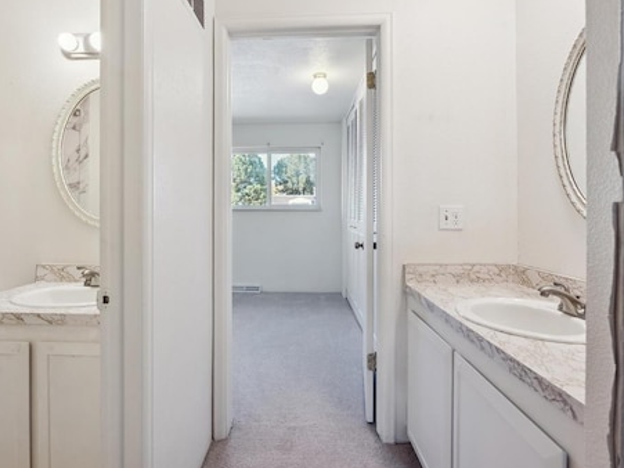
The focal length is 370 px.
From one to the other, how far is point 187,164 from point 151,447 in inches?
37.4

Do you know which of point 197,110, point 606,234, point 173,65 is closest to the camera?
point 606,234

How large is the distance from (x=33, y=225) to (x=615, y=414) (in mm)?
2182

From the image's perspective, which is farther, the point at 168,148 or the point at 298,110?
the point at 298,110

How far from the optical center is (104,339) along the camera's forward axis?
1017 millimetres

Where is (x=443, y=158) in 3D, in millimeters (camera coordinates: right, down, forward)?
(641, -379, 1868)

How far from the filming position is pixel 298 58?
3028mm

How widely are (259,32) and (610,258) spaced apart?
1.88 m

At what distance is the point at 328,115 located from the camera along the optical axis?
4.83 m

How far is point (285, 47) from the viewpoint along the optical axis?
9.22 ft

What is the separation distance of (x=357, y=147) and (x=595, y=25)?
11.7 feet

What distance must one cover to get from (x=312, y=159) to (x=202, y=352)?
12.8 feet

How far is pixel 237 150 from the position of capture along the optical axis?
509cm

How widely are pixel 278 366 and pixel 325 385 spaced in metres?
0.44

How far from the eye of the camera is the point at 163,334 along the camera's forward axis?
45.9 inches

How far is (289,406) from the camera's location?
2188mm

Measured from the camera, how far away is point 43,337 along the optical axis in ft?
4.22

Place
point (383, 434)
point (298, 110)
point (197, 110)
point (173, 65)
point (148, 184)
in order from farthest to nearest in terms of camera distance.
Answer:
point (298, 110)
point (383, 434)
point (197, 110)
point (173, 65)
point (148, 184)

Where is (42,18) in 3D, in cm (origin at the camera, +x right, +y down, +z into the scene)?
(-135, -107, 169)

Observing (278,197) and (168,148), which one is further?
(278,197)

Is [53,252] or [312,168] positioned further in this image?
[312,168]

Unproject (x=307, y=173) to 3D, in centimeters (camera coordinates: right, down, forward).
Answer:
(-8, -86, 521)

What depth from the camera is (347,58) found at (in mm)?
3083
